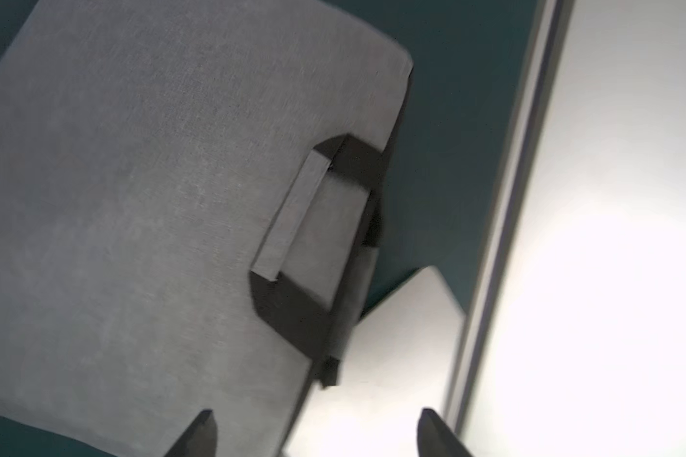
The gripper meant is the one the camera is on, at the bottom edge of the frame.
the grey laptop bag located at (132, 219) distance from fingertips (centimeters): 20.5
